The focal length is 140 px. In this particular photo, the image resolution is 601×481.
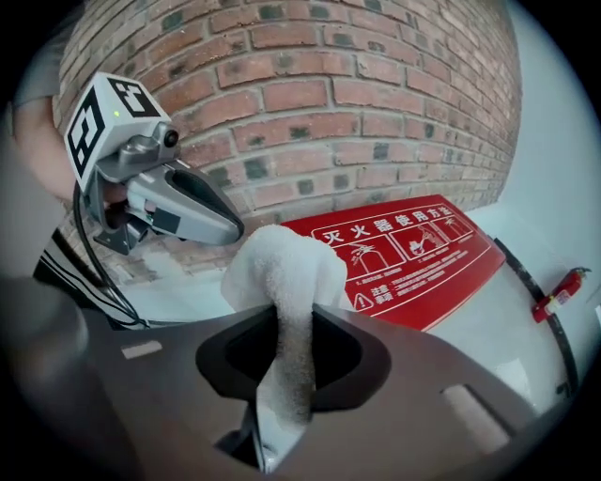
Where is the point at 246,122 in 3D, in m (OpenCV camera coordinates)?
(-0.090, -0.198, 0.201)

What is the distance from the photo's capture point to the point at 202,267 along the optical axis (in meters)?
0.40

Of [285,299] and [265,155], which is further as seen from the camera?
[265,155]

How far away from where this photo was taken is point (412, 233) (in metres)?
0.17

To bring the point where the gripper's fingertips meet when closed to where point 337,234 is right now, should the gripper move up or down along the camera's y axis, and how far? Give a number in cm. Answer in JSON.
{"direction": "up", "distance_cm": 5.5}

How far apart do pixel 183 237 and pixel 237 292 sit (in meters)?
0.07

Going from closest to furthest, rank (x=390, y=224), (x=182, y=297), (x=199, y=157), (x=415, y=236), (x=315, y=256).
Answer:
(x=315, y=256) < (x=415, y=236) < (x=390, y=224) < (x=199, y=157) < (x=182, y=297)

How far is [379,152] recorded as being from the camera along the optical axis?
266mm

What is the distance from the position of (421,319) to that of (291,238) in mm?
143

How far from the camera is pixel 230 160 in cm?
23.7

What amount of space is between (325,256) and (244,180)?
0.781 ft

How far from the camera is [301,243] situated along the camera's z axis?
0.367 feet

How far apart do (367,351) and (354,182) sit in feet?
1.08

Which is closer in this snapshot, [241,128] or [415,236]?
[415,236]

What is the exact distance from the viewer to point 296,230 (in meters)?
0.20

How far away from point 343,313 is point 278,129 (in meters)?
0.28

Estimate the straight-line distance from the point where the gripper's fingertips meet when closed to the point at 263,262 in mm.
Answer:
38

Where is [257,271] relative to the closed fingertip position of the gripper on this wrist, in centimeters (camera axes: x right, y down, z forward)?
(-2.6, -2.4, 0.5)

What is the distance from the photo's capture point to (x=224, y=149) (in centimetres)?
22.3

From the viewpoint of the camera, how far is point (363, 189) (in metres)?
0.32

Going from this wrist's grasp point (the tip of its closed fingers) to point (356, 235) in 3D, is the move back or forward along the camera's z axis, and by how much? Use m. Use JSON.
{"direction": "forward", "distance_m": 0.072}

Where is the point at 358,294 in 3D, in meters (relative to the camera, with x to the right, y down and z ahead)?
(0.058, 0.057, 0.126)

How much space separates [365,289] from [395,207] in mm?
163

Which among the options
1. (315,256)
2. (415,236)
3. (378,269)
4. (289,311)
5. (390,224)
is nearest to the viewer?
(289,311)

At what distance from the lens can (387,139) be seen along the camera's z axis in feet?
0.81

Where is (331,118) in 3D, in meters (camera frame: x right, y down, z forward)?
(0.062, -0.218, 0.216)

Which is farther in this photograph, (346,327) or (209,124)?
(209,124)
